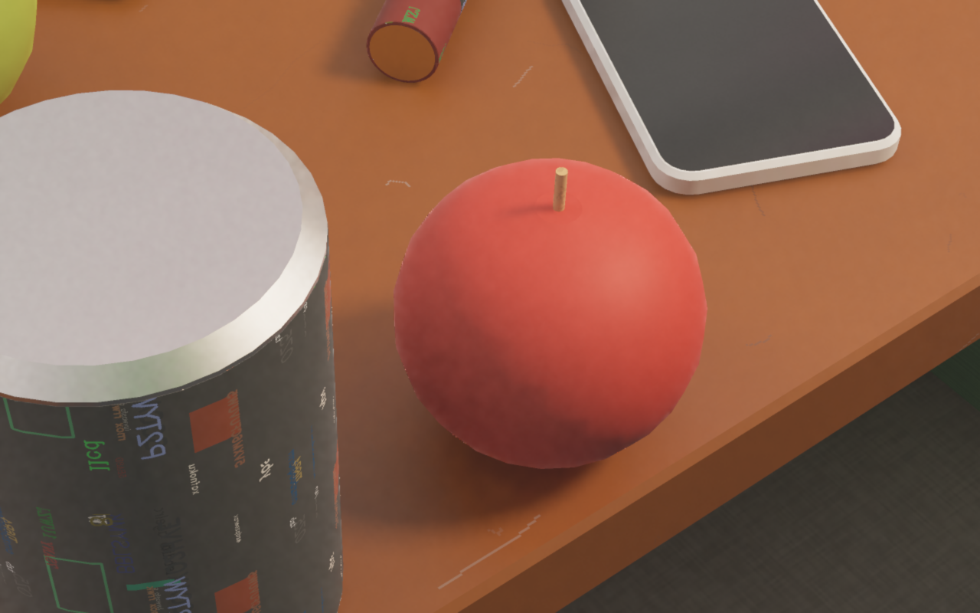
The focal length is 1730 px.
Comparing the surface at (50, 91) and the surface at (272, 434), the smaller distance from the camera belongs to the surface at (272, 434).
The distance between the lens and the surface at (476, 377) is 35.6 centimetres.
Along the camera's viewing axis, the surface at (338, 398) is 40.6 centimetres out.
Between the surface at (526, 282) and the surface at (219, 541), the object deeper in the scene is the surface at (526, 282).
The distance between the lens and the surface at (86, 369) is 26.5 centimetres.
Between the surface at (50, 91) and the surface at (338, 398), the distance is 13.9 centimetres.
